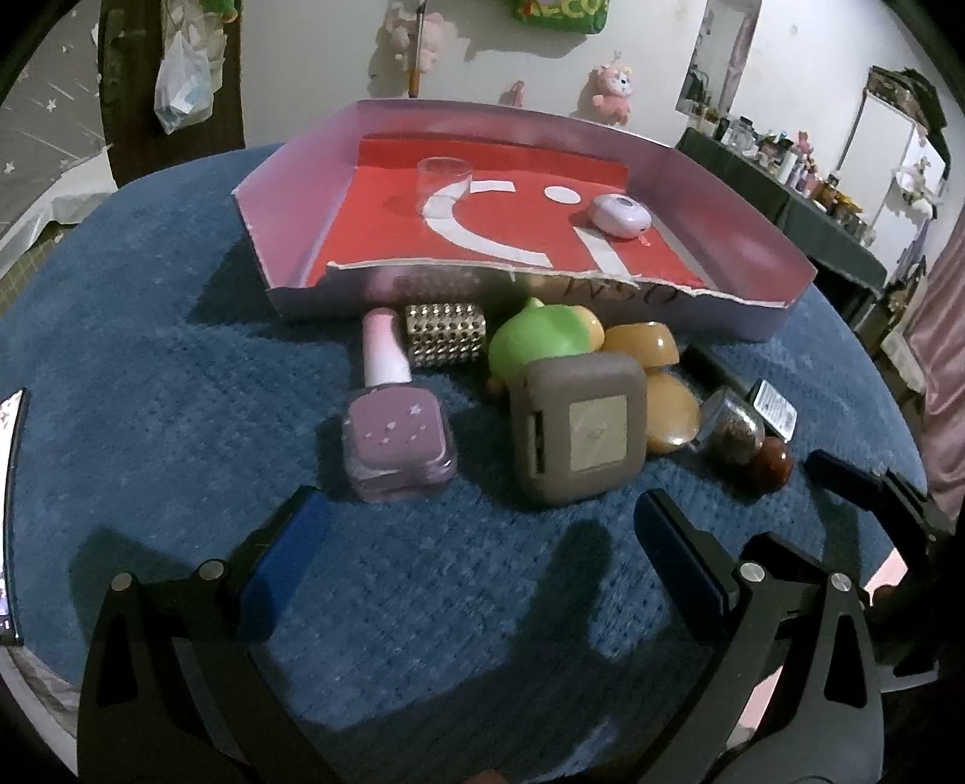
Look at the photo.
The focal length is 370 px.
The estimated width of the pink nail-polish bottle is 30 millimetres.
Comparing how far the blue cloth and the green toy at pixel (541, 330) are from the camera, the nearer is the blue cloth.
Measured from the camera, the brown case is 113 millimetres away.
